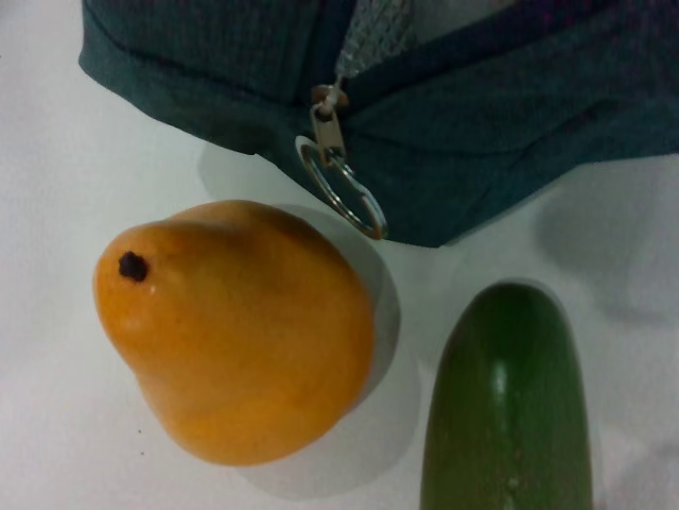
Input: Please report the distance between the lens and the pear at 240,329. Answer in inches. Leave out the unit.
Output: 6.0
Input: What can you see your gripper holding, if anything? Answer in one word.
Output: nothing
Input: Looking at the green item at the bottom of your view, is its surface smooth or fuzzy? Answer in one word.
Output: smooth
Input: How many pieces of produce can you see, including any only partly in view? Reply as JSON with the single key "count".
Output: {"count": 2}
